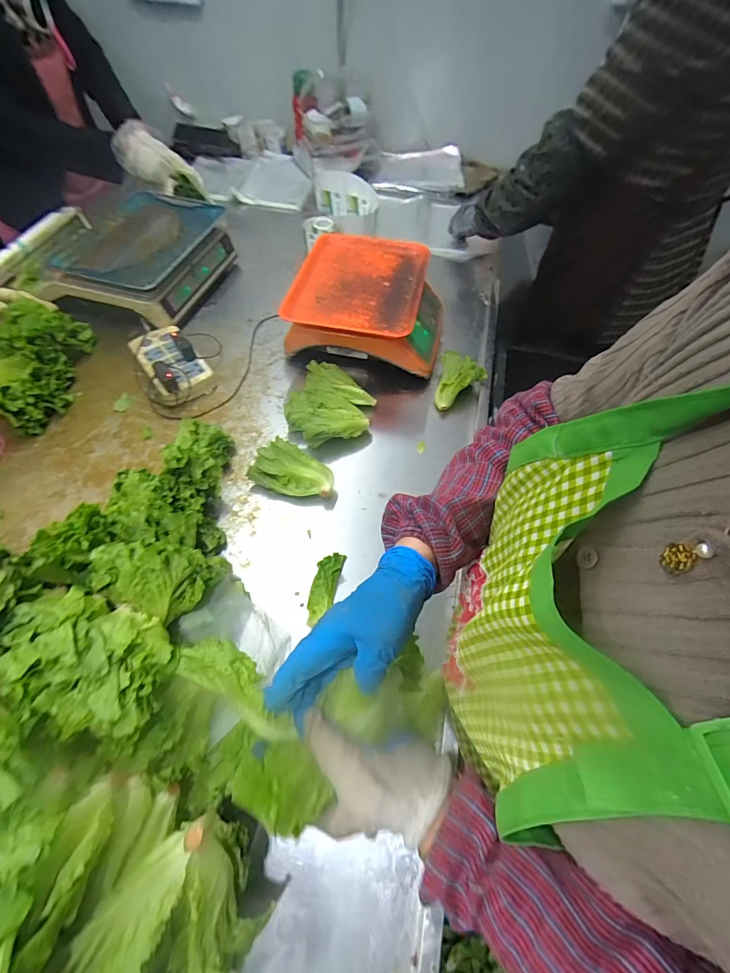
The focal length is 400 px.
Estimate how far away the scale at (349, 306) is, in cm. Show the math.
Edge pixels: (279, 306), (442, 306)
True size ≈ 33.2 cm
Size in the image = 442 - 279 = 163 px
Distance from the camera = focal length · true size / size in the image = 400 · 33.2 / 163 = 81.5 cm
